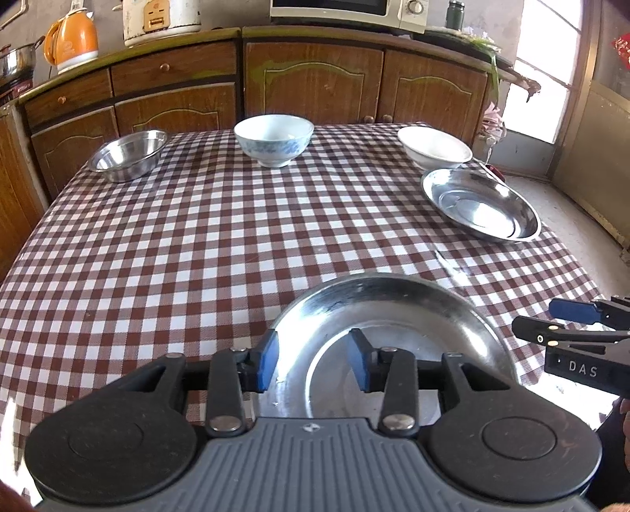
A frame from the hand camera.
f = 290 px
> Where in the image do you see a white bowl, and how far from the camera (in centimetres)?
(433, 147), 54.6 centimeters
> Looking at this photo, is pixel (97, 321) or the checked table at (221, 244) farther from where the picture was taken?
The checked table at (221, 244)
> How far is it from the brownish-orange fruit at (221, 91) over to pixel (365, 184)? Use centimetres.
Brownish-orange fruit not visible
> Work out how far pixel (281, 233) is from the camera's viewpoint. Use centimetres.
35.1 centimeters
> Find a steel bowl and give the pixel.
(128, 156)
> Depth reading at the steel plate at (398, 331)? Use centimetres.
25.8 centimeters
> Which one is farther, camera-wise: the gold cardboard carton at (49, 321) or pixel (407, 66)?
Gold cardboard carton not visible
